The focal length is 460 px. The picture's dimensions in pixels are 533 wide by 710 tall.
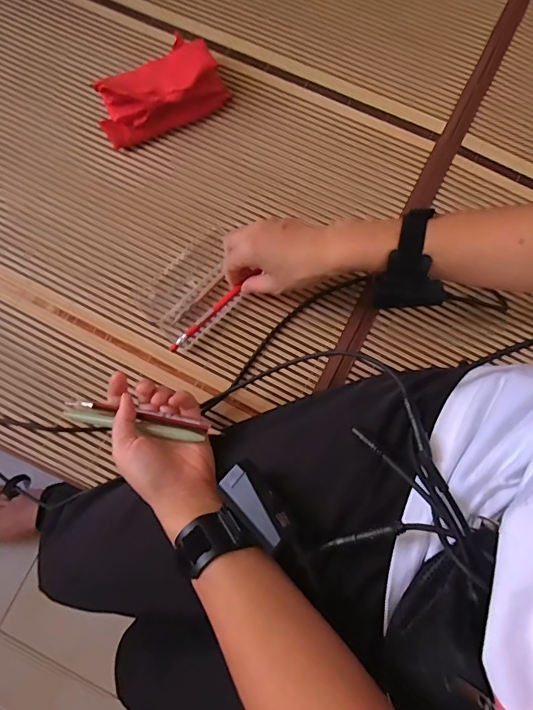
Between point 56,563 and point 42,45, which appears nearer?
point 56,563

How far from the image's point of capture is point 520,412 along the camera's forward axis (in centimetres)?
36.2

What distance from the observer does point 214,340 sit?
52.6cm

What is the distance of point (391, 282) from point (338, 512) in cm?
23.2

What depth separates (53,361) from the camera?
1.713ft

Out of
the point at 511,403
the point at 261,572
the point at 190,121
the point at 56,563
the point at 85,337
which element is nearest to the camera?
the point at 261,572

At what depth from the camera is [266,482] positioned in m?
0.374

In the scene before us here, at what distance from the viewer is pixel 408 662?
0.321m

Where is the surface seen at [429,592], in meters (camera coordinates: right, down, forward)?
(0.118, 0.171, 0.334)

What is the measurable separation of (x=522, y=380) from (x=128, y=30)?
64.9 cm

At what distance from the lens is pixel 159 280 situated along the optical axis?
0.541 meters

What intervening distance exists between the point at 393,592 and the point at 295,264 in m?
0.293

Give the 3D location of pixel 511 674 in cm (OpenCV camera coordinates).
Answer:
(12.2, 15.9, 23.1)

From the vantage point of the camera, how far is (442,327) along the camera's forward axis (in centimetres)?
45.9

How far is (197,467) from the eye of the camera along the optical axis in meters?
0.405

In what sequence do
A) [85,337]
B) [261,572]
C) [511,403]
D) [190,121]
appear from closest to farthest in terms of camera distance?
1. [261,572]
2. [511,403]
3. [85,337]
4. [190,121]

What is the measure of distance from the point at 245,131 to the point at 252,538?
1.588 feet

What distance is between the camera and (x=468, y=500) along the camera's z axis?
13.40 inches

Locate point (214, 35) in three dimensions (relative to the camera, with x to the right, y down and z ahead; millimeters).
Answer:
(-69, -424, 615)

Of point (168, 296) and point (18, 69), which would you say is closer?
point (168, 296)

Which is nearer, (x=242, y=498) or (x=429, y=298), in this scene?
(x=242, y=498)

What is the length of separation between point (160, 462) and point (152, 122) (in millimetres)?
415

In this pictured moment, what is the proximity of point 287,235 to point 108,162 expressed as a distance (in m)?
0.284
